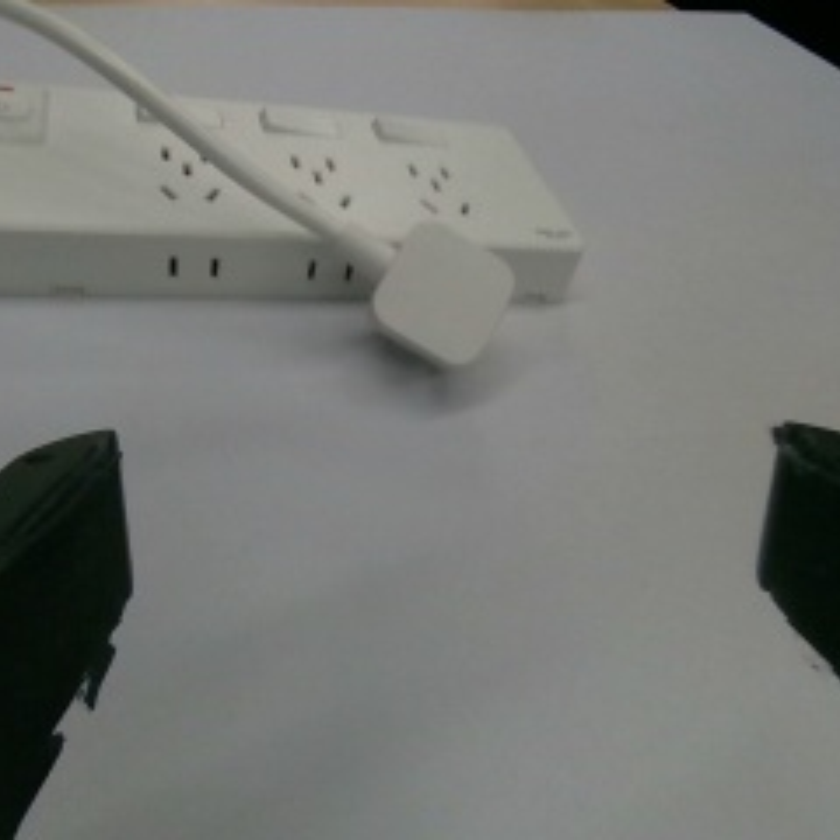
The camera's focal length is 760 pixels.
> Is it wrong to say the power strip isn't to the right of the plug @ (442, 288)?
No
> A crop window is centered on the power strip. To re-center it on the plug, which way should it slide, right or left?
Right
